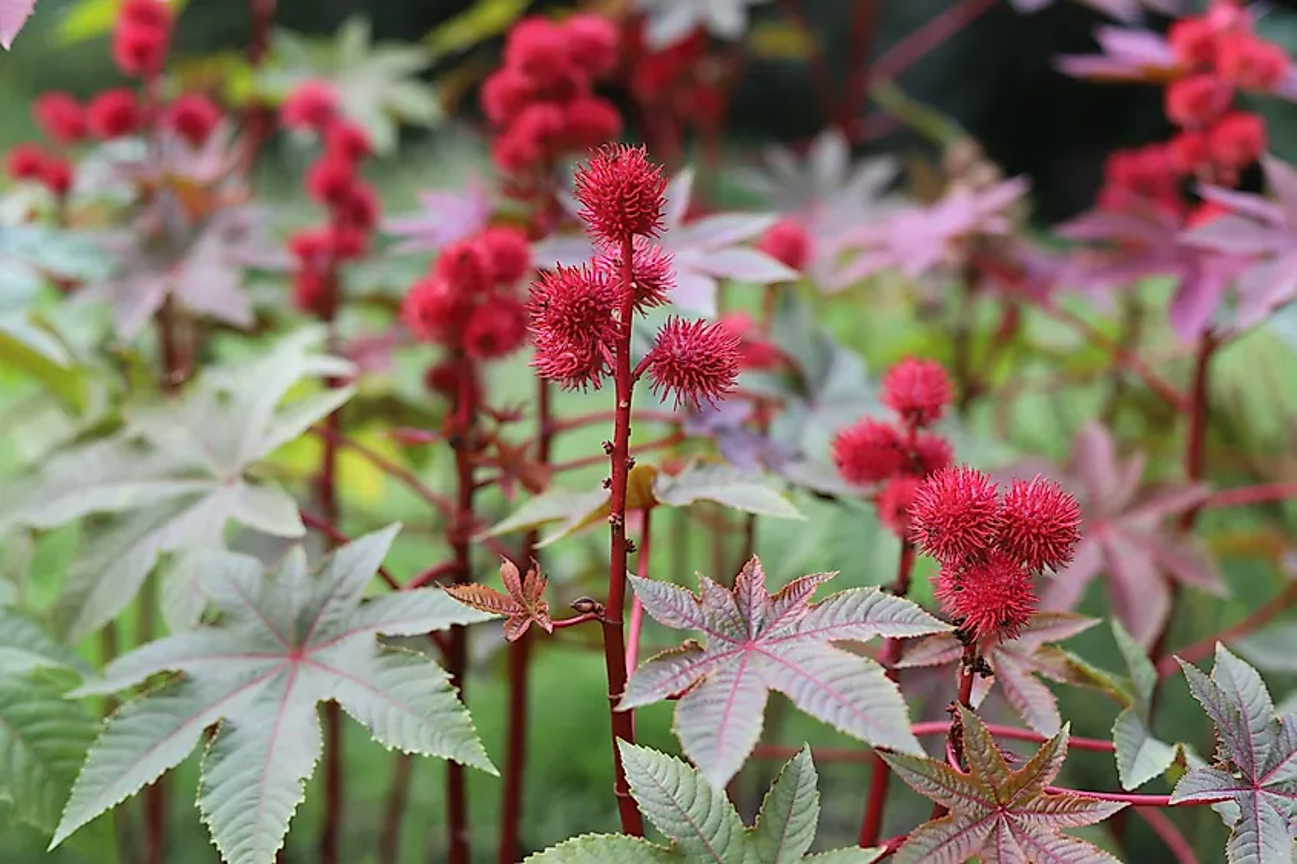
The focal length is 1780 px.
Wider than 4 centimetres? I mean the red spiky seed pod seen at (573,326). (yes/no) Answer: no
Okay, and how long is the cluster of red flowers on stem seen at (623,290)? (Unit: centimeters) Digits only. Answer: 6.3
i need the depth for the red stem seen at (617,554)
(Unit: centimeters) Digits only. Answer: 43.7
